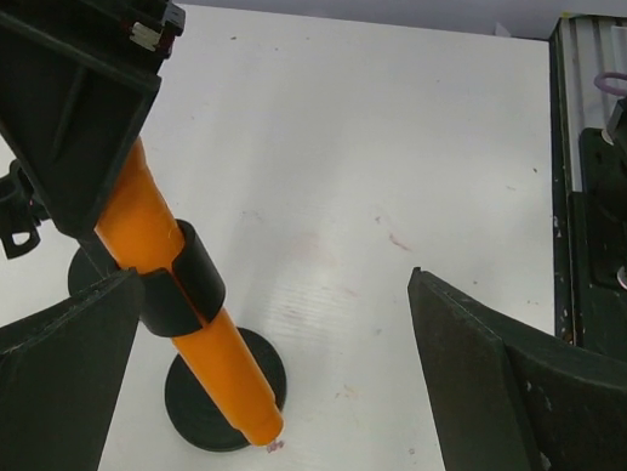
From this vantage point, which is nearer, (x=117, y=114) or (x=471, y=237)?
(x=117, y=114)

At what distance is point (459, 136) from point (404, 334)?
257 millimetres

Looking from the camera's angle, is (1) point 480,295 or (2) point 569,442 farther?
(1) point 480,295

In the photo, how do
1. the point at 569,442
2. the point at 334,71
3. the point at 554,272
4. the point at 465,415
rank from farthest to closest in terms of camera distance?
the point at 334,71
the point at 554,272
the point at 465,415
the point at 569,442

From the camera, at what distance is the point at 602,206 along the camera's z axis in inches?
19.92

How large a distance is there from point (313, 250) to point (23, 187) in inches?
10.94

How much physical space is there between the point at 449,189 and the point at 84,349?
0.48 metres

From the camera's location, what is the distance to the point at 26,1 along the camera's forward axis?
0.456ft

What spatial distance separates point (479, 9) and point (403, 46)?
0.433ft

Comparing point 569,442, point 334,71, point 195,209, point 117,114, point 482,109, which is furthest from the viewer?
point 334,71

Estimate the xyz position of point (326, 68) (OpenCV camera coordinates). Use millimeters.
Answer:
(18, -225, 635)

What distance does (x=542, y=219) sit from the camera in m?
0.52

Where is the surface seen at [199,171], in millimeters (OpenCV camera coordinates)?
(-136, -76, 560)

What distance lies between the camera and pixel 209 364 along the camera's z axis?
245 millimetres

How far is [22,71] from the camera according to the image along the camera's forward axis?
0.501ft

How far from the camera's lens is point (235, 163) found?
1.851 ft

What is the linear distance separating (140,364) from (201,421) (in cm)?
8.5

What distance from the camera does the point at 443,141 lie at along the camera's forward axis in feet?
1.87

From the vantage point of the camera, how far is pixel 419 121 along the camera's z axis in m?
0.58

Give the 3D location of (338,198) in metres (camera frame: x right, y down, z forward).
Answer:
(0.028, -0.042, 0.536)

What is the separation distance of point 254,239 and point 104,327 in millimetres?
392

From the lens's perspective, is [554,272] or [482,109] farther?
[482,109]

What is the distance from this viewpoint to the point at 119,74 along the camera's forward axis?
151 millimetres
